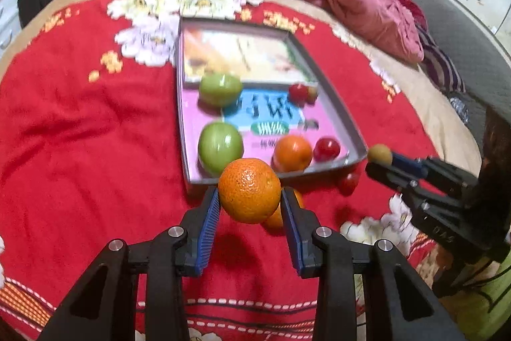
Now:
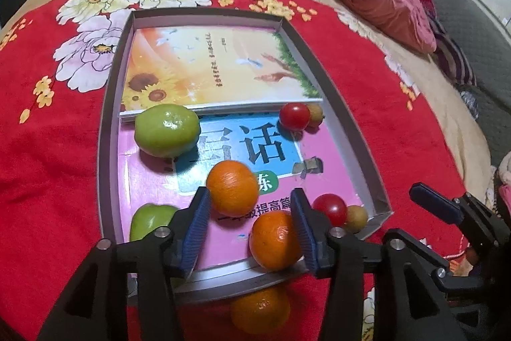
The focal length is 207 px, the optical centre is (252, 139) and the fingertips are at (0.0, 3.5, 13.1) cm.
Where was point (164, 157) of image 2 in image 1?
[217, 105]
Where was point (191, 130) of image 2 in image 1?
[237, 89]
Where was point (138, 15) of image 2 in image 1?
[185, 20]
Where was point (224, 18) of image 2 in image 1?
[246, 28]
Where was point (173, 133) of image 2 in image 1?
[225, 89]
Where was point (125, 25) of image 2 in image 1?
[178, 27]
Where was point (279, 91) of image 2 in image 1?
[288, 78]
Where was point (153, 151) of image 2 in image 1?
[212, 100]
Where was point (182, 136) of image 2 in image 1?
[231, 91]
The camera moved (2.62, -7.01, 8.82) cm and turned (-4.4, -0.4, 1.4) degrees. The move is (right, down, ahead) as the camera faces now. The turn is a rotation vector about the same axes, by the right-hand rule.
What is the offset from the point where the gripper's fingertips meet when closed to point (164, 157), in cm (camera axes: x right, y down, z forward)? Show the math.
Match in image 1: (217, 105)
Lens distortion: small
With the camera's turn undone = (217, 105) rotated by (4.4, 0.4, -1.4) degrees = (217, 89)
Shift in y = 89 - 157 = -68 px
Pixels from centre = 89 - 139 = -50 px
Depth = (focal length * move down - pixels from centre * move ahead) / shift = (207 * (-7.01) - (-50) * 8.82) / (-68) = (-1451.07 - (-441)) / (-68) = -1010.07 / (-68) = 14.9 cm
Right of the camera: about -6.8 cm
Down from the camera: about 1.4 cm
From the fingertips = (right, down, depth) - fingertips = (-6.8, 1.4, 14.9) - (0.0, 3.5, 13.1) = (-6.8, -2.1, 1.8) cm
Would the fingertips close on that exact spot? no
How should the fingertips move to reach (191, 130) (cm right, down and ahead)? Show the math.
Match in image 1: (237, 89)
Lens distortion: small
With the camera's turn undone = (237, 89) rotated by (4.4, 0.4, -1.4) degrees = (237, 72)
Shift in y = 72 - 130 = -58 px
Pixels from centre = 72 - 139 = -67 px
Depth = (focal length * move down - pixels from centre * move ahead) / shift = (207 * (-7.01) - (-67) * 8.82) / (-58) = (-1451.07 - (-590.94)) / (-58) = -860.13 / (-58) = 14.8 cm
Right of the camera: about -4.6 cm
Down from the camera: about -0.7 cm
From the fingertips = (right, down, depth) - fingertips = (-4.6, -0.7, 14.8) - (0.0, 3.5, 13.1) = (-4.6, -4.2, 1.7) cm
Would the fingertips close on that exact spot? no
